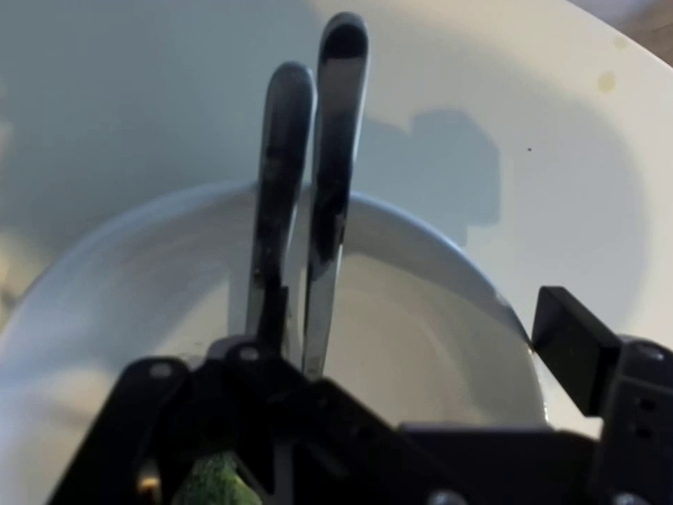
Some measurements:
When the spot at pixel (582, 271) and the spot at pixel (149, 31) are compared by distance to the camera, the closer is the spot at pixel (149, 31).
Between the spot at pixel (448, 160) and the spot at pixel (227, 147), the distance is 4 in.
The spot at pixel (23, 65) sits 7 in from the camera.
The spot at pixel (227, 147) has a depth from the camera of 8 in.
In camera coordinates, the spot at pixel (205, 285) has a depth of 8 in.
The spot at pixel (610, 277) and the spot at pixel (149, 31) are 9 in apart.
